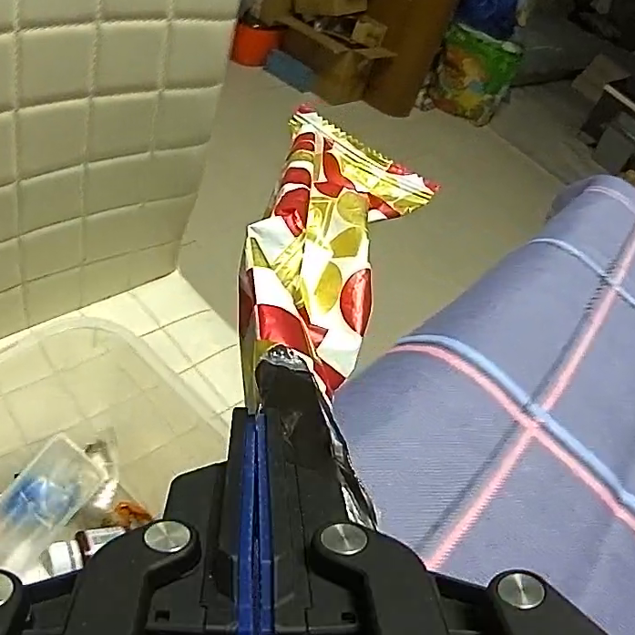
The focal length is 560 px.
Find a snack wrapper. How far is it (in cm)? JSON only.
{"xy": [306, 259], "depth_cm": 16.0}
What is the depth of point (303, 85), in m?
2.124
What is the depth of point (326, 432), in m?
0.111
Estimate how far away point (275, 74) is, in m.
2.175
